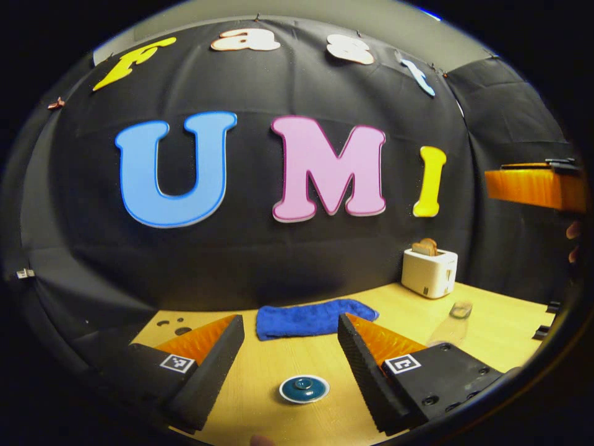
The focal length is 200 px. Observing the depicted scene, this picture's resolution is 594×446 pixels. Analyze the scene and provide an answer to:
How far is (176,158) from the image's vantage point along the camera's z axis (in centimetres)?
38.8

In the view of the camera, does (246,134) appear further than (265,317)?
No

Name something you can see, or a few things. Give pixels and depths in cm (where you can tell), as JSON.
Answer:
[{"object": "toaster", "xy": [429, 272], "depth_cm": 54.1}, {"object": "blue cloth", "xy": [312, 318], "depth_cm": 52.6}, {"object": "teacup lid", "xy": [304, 389]}, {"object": "worktop", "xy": [292, 362], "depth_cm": 34.6}]

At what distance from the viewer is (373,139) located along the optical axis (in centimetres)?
53.3

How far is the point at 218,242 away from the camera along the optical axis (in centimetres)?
47.6

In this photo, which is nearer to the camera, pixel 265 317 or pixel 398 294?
pixel 265 317

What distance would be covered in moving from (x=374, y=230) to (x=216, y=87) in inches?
26.50

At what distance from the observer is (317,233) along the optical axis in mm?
548

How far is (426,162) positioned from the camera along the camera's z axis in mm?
599

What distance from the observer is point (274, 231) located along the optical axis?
511 mm

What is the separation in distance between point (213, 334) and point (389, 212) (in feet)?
2.05

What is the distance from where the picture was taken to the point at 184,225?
0.43 meters

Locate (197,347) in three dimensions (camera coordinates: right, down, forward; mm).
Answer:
(-55, 78, 80)

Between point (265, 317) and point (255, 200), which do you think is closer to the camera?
point (255, 200)

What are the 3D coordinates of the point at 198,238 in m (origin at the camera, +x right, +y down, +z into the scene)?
(-0.244, 0.044, 0.457)

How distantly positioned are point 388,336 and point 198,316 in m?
0.64

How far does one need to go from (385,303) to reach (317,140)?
0.61 meters

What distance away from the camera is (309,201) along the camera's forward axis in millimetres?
515
